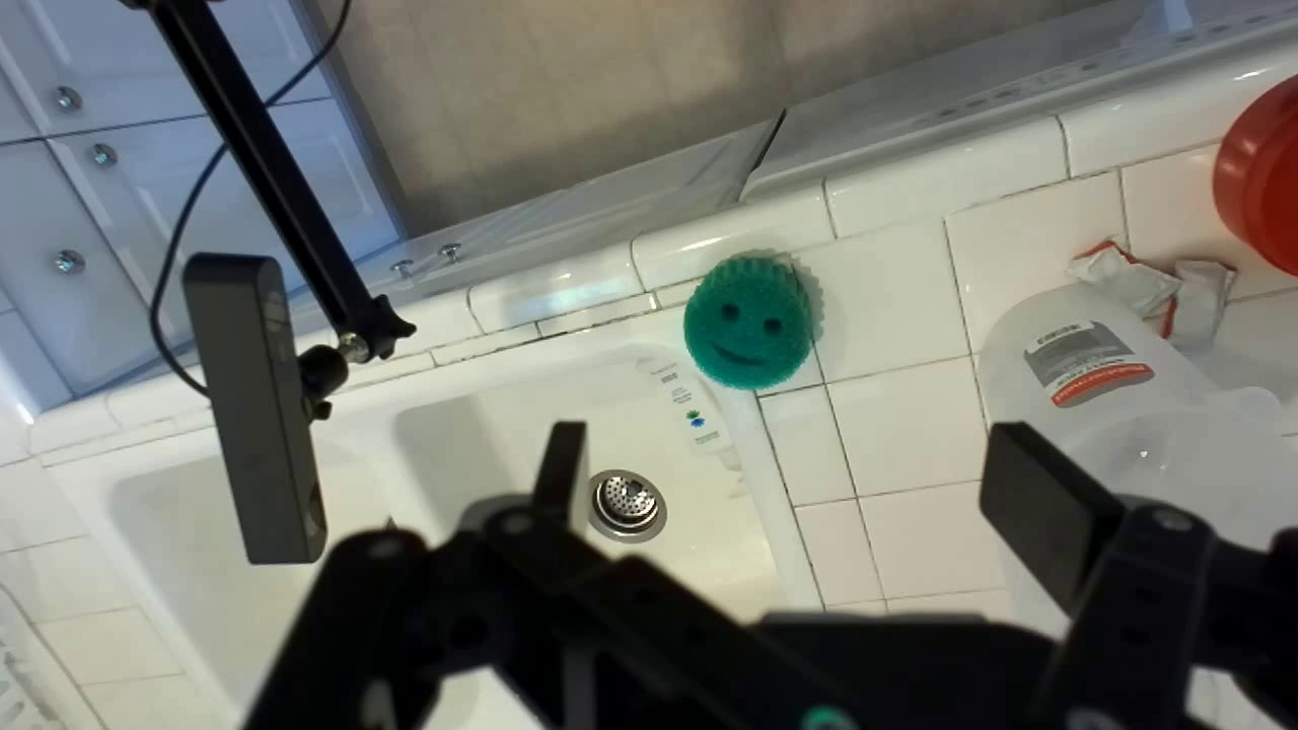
Operator: How much jaw opening does the green sponge require?
Robot: That'd be about 0.094 m.
Operator: Could you estimate how far the round shiny knob at (69, 262) is from the camera?
Robot: The camera is 0.910 m from the round shiny knob at (69, 262).
